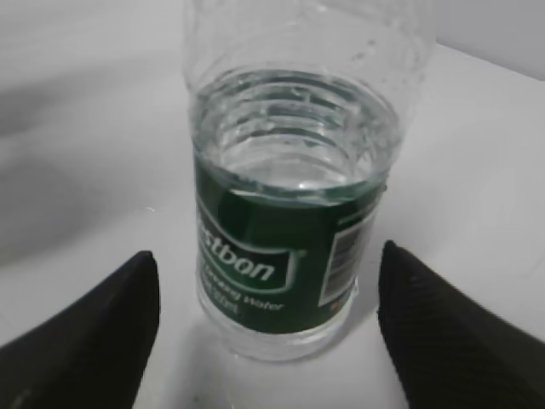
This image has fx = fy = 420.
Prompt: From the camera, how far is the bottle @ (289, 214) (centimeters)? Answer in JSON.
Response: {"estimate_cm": 9.7}

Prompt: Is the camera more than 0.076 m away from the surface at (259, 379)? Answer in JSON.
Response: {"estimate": true}

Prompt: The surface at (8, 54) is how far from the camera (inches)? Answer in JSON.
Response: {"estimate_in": 13.0}

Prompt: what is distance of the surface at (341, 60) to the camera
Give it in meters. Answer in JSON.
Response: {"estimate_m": 0.362}

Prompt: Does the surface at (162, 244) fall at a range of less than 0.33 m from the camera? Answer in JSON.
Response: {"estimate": true}

